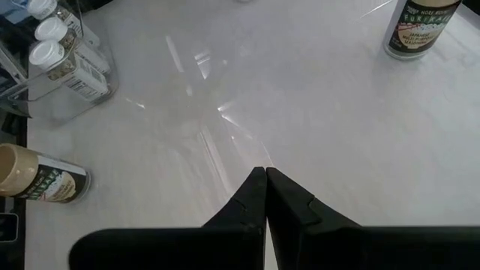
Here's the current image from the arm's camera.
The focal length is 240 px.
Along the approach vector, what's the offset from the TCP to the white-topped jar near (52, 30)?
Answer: 30.0 cm
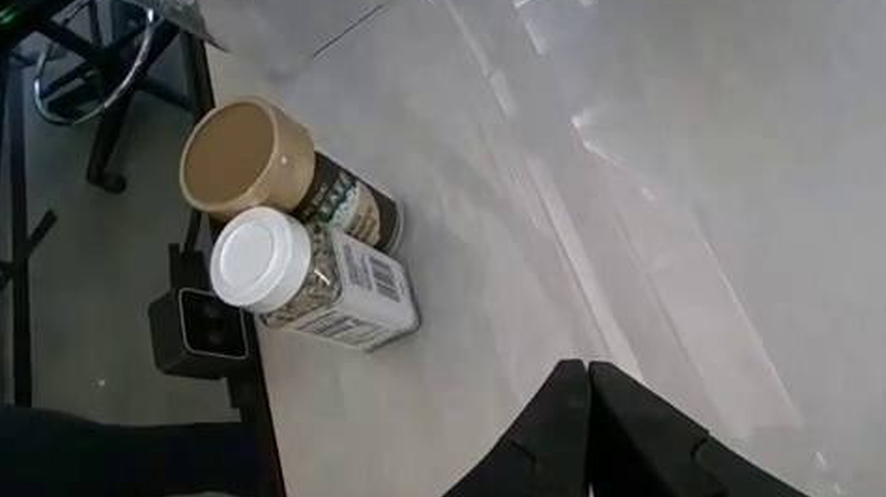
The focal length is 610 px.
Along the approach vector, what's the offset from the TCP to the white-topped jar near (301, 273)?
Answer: 14.7 cm
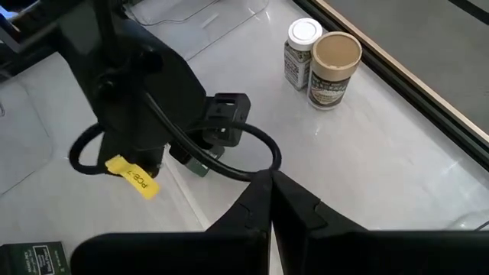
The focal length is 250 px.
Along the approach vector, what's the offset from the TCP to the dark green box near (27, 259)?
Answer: 13.8 cm
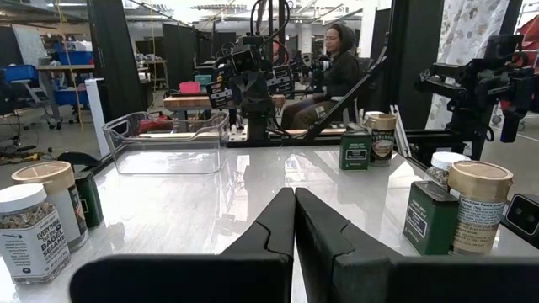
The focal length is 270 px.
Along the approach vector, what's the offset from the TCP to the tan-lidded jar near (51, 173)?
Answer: 20.5 cm
